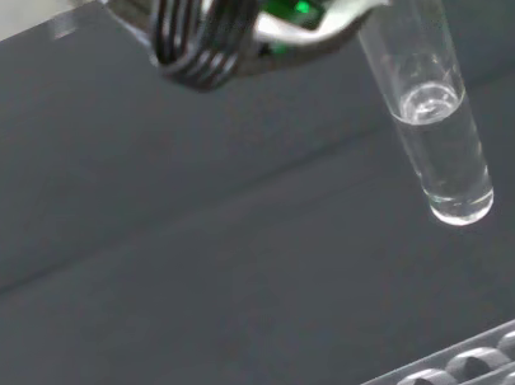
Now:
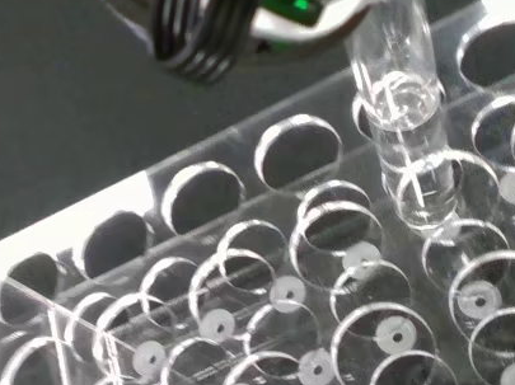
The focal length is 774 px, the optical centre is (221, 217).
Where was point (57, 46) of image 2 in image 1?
[82, 359]
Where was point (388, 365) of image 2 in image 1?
out of view
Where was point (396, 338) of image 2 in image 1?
out of view
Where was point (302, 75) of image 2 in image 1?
out of view
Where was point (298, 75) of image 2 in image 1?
out of view
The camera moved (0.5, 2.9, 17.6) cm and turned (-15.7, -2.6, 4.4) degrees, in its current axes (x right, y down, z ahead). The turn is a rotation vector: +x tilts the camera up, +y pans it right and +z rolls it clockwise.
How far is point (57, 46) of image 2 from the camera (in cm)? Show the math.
Same point in image 1: (82, 359)
Lens distortion: small
With the camera's turn undone = (82, 359) rotated by (15.7, 2.6, -4.4) degrees = (123, 154)
Shift in y = 154 - 46 = 108 px
Pixels from centre = 154 - 217 = -63 px
Depth = (focal length * move down - pixels from centre * move ahead) / shift = (774 * 2.9 - (-63) * 17.6) / 108 = (2244.6 - (-1108.8)) / 108 = 3353.4 / 108 = 31.1 cm
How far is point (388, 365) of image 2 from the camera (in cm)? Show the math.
Same point in image 1: out of view, so can't triangulate
Depth ~ 21.2 cm
